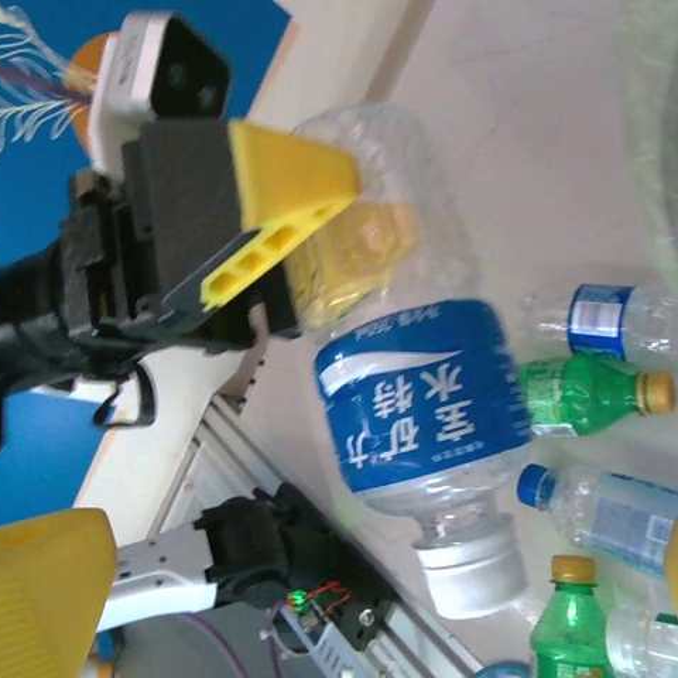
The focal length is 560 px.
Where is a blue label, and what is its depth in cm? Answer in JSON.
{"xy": [418, 384], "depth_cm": 15.8}
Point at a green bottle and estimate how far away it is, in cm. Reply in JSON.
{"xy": [578, 394], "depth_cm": 39.7}
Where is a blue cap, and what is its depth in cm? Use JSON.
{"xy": [537, 479], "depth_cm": 41.6}
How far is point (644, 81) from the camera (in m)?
0.170
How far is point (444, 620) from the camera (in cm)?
47.8
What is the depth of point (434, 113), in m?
0.654
